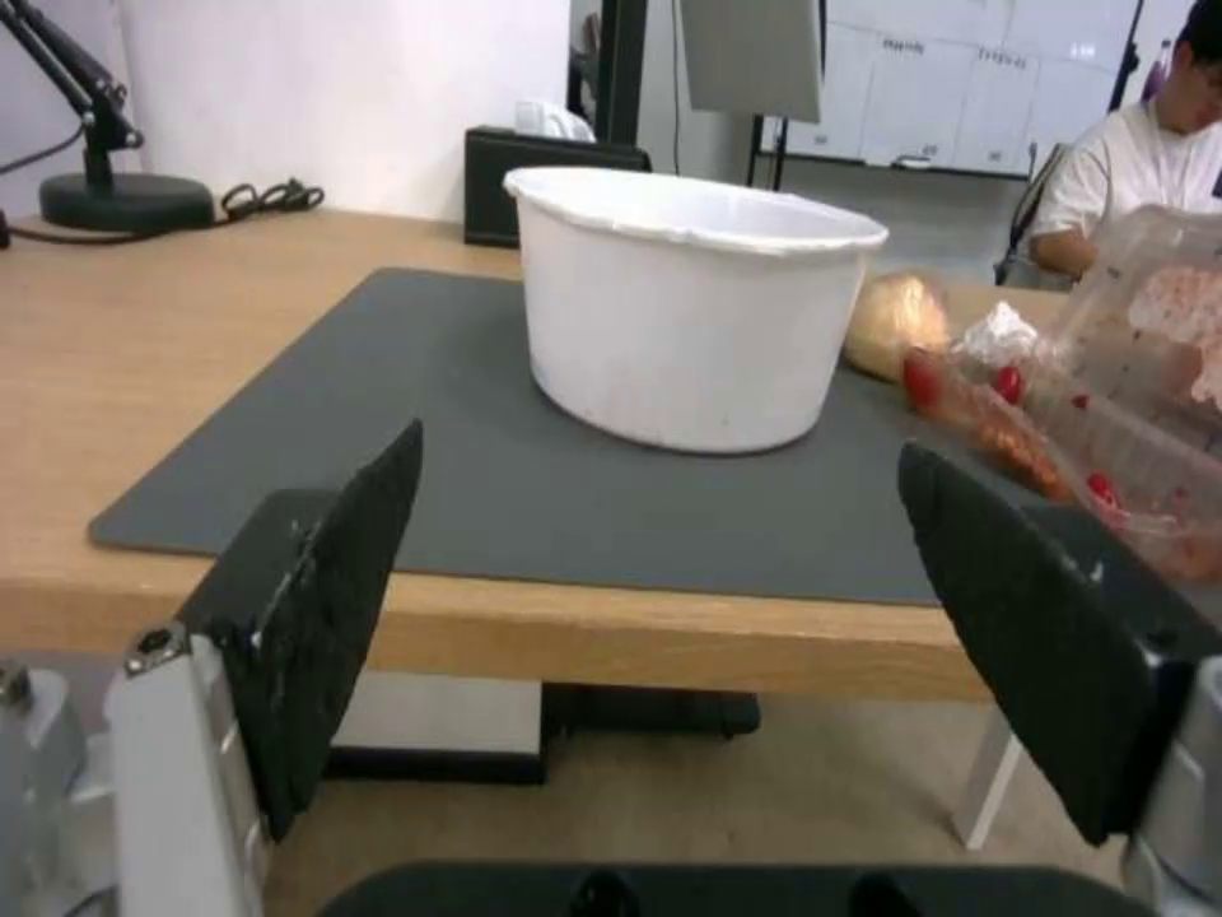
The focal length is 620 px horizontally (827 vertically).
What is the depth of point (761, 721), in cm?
136.0
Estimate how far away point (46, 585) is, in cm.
22.7
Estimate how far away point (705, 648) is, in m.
0.246
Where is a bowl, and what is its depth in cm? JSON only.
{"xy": [688, 330], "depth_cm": 31.1}
